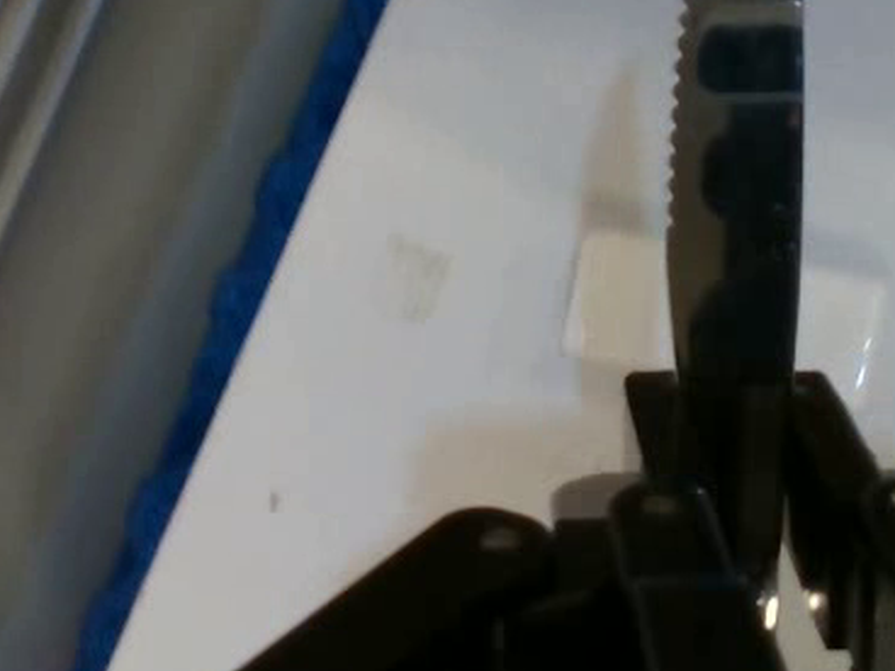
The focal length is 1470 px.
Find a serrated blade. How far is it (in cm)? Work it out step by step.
Pixel: (738, 139)
Edges: (683, 24), (800, 27)
Span in pixels = √((800 - 683)² + (27 - 24)²) = 117 px
Actual span ≈ 1.2 cm
Depth = focal length × actual span / span in pixels = 1470 × 1.2 / 117 = 15.1 cm
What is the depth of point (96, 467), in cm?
63.8
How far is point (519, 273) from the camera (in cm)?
38.2
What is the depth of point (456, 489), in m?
0.379
